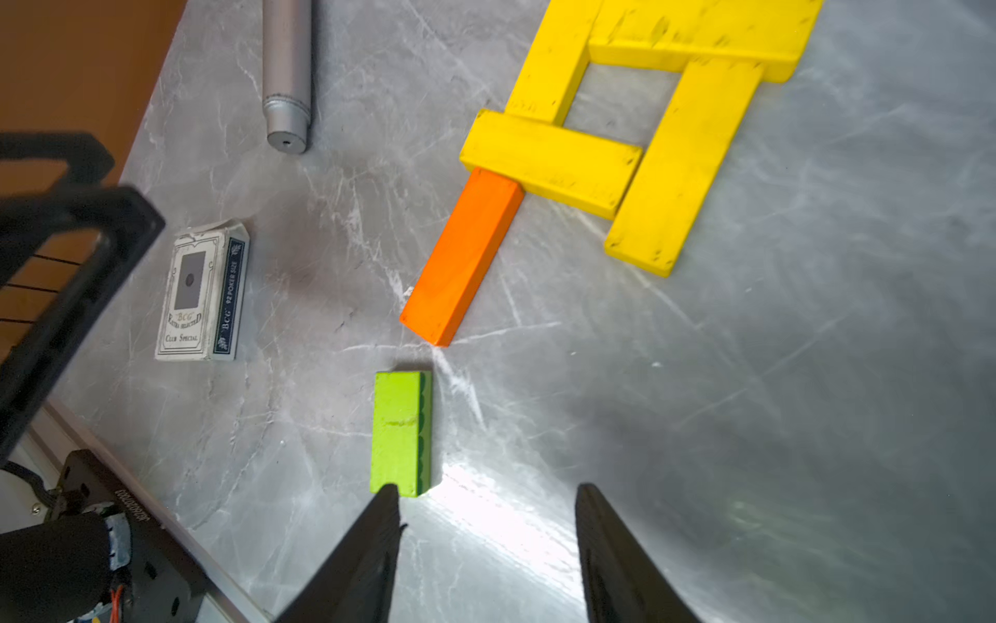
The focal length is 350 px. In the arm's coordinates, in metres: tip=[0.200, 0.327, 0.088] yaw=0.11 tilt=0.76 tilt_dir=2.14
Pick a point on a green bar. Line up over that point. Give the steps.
Green bar: at (398, 432)
Spot straight below the gripper: (552, 453)
Offset right in the image ≈ -0.078 m
Offset up in the image ≈ 0.006 m
Image right, in the arm's axes = (cos(yaw), sin(yaw)) = (cos(0.11), sin(0.11)) = (0.994, 0.110)
Image up, in the arm's axes = (-sin(yaw), cos(yaw)) = (-0.110, 0.994)
Move = offset right × image right + offset up × image up = -0.078 × (0.994, 0.110) + 0.006 × (-0.110, 0.994) = (-0.078, -0.003) m
Target = tip + move = (0.200, 0.327) + (-0.078, -0.003) = (0.122, 0.324) m
Distance to move = √((-0.078)² + (-0.003)²) = 0.078 m
Already lined up (within 0.02 m)? 0.078 ≥ 0.02, so no
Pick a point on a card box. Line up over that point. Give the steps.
Card box: at (201, 294)
Spot straight below the gripper: (552, 453)
Offset right in the image ≈ -0.253 m
Offset up in the image ≈ 0.087 m
Image right, in the arm's axes = (cos(yaw), sin(yaw)) = (cos(0.11), sin(0.11)) = (0.994, 0.110)
Image up, in the arm's axes = (-sin(yaw), cos(yaw)) = (-0.110, 0.994)
Move = offset right × image right + offset up × image up = -0.253 × (0.994, 0.110) + 0.087 × (-0.110, 0.994) = (-0.261, 0.059) m
Target = tip + move = (0.200, 0.327) + (-0.261, 0.059) = (-0.061, 0.386) m
Distance to move = √((-0.261)² + 0.059²) = 0.268 m
Already lined up (within 0.02 m)? 0.268 ≥ 0.02, so no
